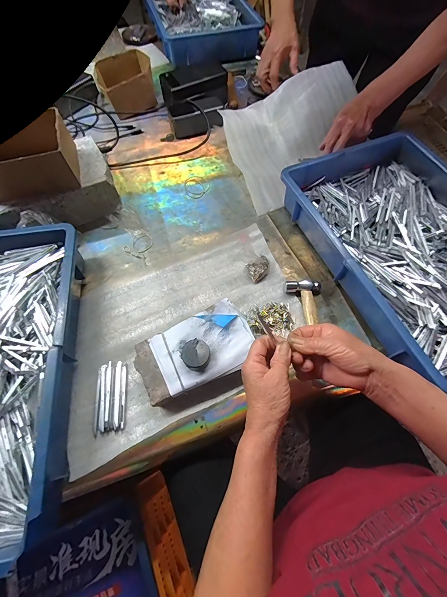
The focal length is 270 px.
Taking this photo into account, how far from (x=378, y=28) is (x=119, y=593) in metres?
1.291

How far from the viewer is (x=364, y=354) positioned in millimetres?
302

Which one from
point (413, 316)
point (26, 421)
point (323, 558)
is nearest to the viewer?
point (323, 558)

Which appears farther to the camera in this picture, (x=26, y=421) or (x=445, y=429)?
(x=26, y=421)

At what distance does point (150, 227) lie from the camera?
52.5cm

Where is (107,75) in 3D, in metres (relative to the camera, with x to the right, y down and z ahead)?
(-0.290, -0.557, 0.668)

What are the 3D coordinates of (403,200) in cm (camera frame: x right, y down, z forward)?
(33.6, -18.2, 49.8)

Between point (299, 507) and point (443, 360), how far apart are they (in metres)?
0.277

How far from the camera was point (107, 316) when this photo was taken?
1.419 feet

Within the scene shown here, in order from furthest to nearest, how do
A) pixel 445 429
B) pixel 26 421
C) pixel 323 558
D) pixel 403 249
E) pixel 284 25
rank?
1. pixel 284 25
2. pixel 403 249
3. pixel 26 421
4. pixel 445 429
5. pixel 323 558

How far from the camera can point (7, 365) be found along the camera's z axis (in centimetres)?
36.4

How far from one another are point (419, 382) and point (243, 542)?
243mm

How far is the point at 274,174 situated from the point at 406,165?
260 millimetres

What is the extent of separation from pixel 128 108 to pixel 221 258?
477 millimetres

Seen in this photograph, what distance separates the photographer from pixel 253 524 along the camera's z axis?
250mm

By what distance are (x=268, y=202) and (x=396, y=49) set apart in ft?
1.672

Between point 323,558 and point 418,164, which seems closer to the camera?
point 323,558

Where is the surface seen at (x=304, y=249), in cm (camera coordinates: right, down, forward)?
(15.5, -9.3, 50.9)

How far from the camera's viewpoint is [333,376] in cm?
33.3

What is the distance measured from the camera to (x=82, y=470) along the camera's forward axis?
34.1 cm

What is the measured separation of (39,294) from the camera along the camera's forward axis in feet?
1.350

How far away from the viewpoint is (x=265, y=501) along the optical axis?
266mm

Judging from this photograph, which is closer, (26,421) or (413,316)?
(26,421)
